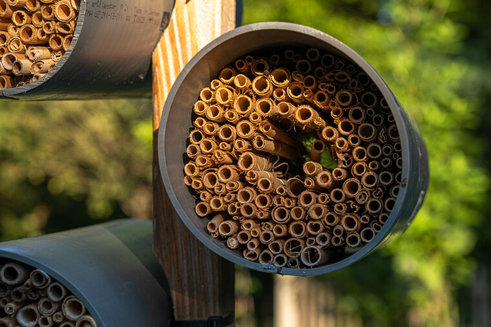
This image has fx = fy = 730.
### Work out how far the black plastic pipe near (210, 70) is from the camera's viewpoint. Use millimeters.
377 millimeters

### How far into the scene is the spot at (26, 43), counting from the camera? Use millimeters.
388 millimeters

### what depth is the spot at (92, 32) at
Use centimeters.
37.1 centimeters

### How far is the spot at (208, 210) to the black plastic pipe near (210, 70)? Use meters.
0.073 meters

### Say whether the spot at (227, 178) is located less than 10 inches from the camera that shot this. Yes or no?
no

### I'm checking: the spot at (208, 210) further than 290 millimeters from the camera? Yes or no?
yes

